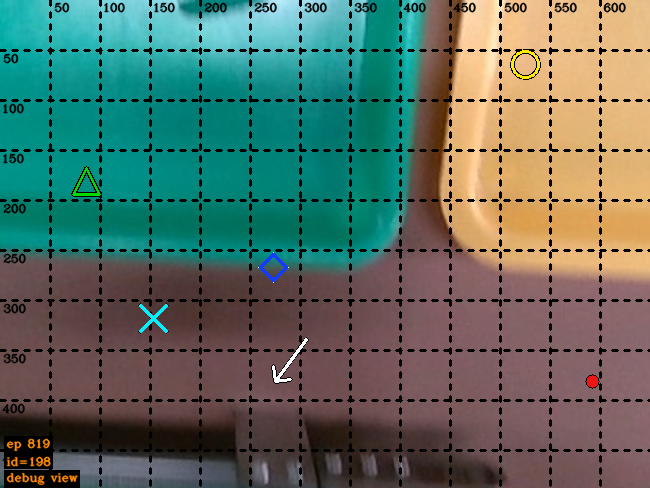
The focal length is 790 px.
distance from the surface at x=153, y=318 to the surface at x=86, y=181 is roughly 7.2 centimetres
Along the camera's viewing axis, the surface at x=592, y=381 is 40.4 centimetres out.
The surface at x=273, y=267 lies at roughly 37.0 centimetres from the camera.
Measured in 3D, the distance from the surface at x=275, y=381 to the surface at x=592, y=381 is 15.7 centimetres.
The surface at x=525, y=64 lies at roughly 35.5 centimetres from the camera.
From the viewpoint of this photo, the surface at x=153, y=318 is 37.1 centimetres away.
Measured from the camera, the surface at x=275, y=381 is 38.6 centimetres away.
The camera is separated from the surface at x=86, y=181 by 34.9 centimetres.
